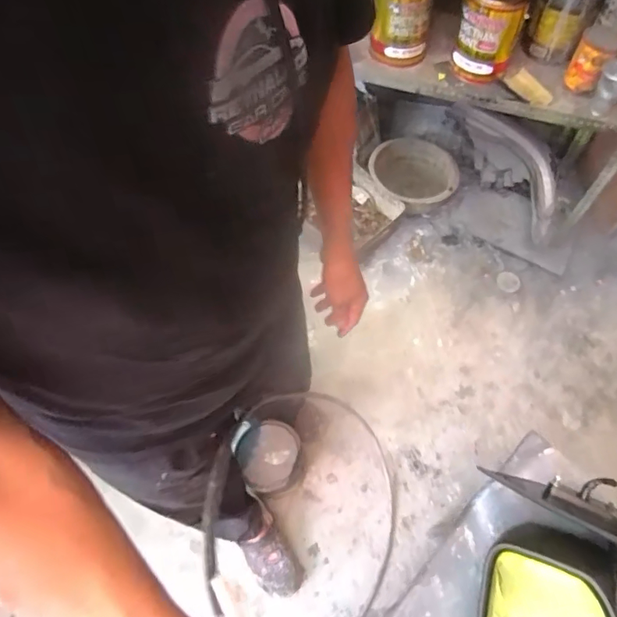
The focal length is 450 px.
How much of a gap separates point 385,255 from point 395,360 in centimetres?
36.2

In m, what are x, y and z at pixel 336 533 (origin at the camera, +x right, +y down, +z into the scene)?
(0.079, 0.583, 1.191)

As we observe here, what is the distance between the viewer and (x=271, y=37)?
0.251m

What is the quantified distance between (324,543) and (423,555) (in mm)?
255

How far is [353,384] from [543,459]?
2.353 feet

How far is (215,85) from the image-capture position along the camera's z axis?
0.236 meters

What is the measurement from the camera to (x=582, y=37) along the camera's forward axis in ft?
3.485

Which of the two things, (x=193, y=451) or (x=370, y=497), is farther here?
(x=370, y=497)

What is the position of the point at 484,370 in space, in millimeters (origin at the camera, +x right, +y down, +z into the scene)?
(545, 193, 1348)

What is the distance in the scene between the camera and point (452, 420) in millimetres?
1280

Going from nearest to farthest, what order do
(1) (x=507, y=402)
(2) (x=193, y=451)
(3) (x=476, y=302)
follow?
(2) (x=193, y=451)
(1) (x=507, y=402)
(3) (x=476, y=302)

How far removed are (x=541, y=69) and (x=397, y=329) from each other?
2.780 feet

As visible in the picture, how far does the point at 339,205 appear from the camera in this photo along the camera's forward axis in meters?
0.575

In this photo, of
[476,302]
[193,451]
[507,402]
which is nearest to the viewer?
[193,451]

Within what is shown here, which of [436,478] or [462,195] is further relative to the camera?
[462,195]

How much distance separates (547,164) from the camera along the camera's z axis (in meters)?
1.378

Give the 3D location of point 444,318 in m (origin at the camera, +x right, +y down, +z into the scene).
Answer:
(0.442, 0.033, 1.421)

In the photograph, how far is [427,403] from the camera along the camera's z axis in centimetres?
131.2

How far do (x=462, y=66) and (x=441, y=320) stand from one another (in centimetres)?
73.4

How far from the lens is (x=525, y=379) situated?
4.308 ft

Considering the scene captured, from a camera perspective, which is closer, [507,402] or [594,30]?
[594,30]

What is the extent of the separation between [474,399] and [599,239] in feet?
2.612

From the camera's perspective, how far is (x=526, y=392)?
1291mm
